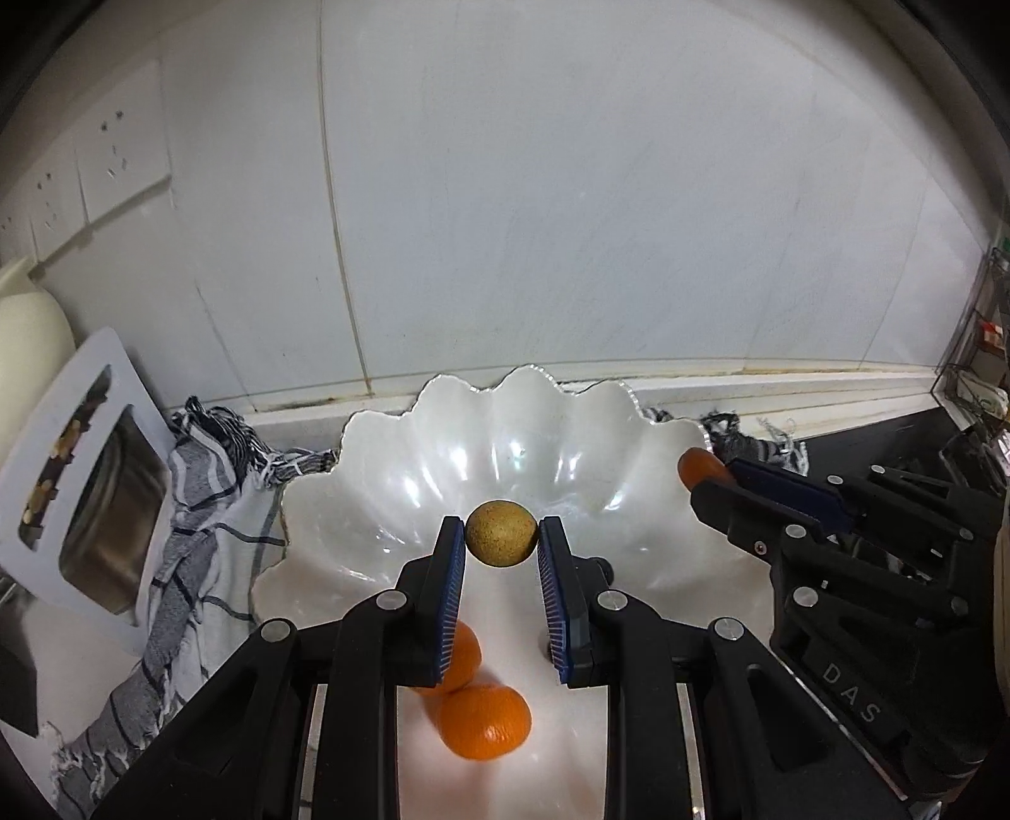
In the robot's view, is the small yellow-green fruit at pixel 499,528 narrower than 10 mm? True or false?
False.

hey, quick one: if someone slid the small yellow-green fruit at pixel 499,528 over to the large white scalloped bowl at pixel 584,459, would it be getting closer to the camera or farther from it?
Farther.

